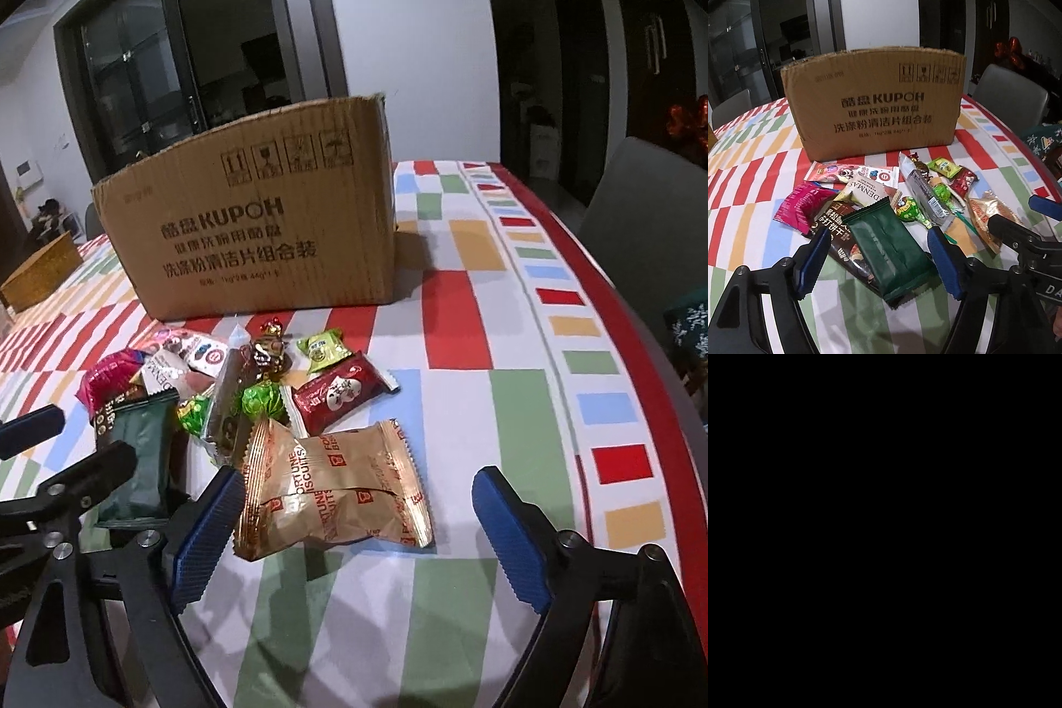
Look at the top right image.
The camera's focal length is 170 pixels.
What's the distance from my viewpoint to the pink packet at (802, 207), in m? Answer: 0.160 meters.
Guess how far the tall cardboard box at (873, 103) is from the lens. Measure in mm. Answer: 192 millimeters.
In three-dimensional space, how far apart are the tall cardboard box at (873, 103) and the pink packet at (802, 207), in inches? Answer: 5.7 inches.
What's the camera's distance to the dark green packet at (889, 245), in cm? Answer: 13.5 centimeters.
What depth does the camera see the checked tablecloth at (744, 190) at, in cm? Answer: 21.5 centimeters.
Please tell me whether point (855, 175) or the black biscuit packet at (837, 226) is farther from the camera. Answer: Point (855, 175).
